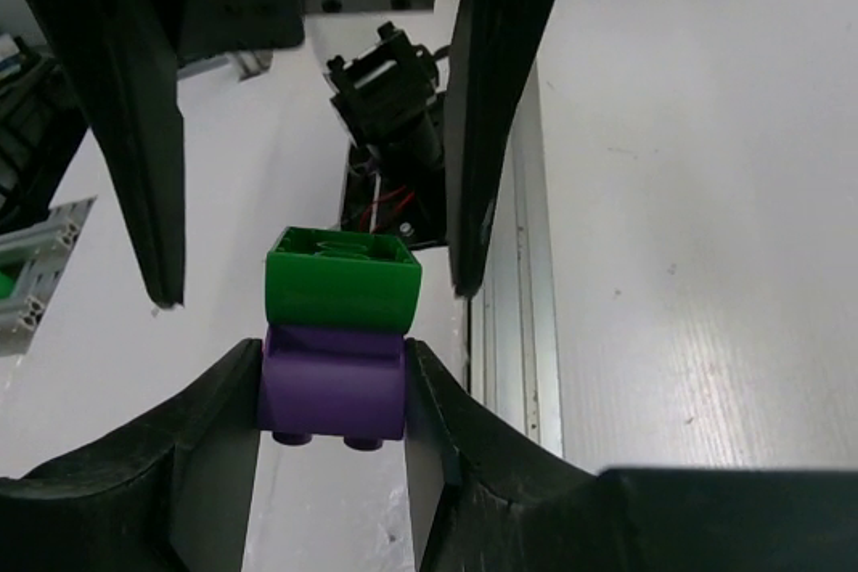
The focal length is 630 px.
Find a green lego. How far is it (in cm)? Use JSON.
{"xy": [341, 280], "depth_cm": 13.1}
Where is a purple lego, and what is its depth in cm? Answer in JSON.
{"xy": [331, 381], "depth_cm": 13.4}
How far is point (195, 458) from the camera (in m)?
0.084
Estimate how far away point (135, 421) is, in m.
0.094
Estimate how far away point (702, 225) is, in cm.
45.6
